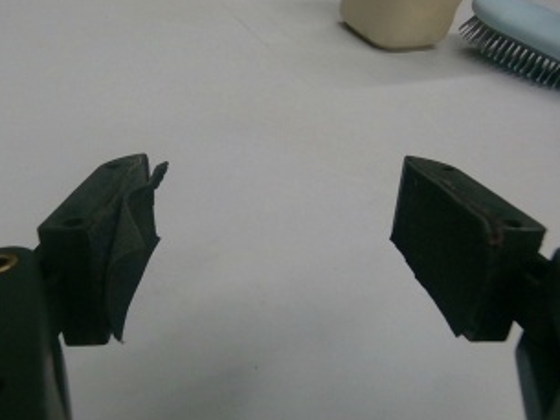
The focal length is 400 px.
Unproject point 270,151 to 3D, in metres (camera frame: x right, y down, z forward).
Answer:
(-0.005, -0.032, 0.219)

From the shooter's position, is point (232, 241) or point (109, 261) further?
point (232, 241)

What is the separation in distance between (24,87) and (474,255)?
0.818 ft

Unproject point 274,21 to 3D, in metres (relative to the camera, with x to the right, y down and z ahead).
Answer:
(-0.006, -0.173, 0.363)

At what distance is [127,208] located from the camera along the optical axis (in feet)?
0.290

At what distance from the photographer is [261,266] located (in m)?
0.162

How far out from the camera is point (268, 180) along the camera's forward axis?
20.1cm

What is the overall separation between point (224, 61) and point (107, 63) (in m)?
0.082

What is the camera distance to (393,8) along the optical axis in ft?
1.046

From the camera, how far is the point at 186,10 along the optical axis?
35.0 cm

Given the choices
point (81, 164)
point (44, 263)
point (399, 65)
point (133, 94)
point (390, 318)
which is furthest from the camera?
point (399, 65)

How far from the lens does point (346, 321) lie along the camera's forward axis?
0.151 meters

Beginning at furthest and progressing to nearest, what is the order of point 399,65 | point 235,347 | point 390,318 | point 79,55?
point 399,65
point 79,55
point 390,318
point 235,347

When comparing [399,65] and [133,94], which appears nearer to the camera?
[133,94]

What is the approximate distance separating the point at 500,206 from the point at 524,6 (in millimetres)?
337

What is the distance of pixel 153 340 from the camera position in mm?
131

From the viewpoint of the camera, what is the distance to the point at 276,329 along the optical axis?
143 mm

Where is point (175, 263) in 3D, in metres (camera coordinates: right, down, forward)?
(-0.041, 0.021, 0.155)

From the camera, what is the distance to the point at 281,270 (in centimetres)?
16.2

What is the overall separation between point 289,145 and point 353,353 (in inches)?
4.82

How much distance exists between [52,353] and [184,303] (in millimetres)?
88

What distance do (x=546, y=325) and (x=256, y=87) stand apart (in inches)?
9.06
